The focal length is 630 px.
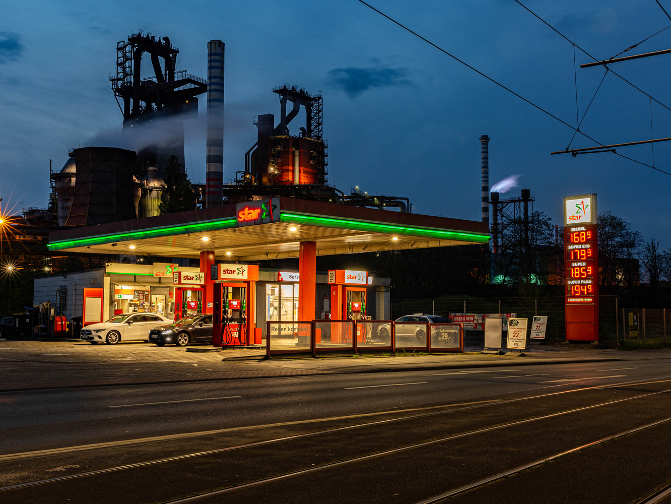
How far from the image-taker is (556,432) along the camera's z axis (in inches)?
360

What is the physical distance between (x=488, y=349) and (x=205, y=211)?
14188 mm

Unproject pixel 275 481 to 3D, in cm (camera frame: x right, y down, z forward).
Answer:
(-60, 230, 637)

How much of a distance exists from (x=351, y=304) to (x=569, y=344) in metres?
13.8

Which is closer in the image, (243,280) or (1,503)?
(1,503)

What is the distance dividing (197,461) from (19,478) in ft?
5.90

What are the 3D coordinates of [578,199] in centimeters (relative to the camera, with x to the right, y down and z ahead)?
(1420, -305, 3680)

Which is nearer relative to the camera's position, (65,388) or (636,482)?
(636,482)

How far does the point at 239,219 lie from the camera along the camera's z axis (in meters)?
24.8

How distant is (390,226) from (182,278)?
11953 millimetres

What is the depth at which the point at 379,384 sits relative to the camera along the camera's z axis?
15.7 metres

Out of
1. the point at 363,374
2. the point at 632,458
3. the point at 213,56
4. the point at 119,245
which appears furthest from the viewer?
the point at 213,56

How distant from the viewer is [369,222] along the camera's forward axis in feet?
86.4

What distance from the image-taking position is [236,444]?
8.17m

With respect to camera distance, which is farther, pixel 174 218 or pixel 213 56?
pixel 213 56

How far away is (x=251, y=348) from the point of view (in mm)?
26965

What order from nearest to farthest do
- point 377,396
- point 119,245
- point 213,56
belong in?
point 377,396 < point 119,245 < point 213,56

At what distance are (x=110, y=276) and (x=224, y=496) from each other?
32.1 meters

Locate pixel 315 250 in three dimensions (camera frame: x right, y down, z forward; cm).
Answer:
(-92, -8, 2934)

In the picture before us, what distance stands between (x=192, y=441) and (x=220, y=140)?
64273 mm

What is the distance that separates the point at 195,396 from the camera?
1312 cm

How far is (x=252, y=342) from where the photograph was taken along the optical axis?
2840 centimetres

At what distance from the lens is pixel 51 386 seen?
14.4 metres
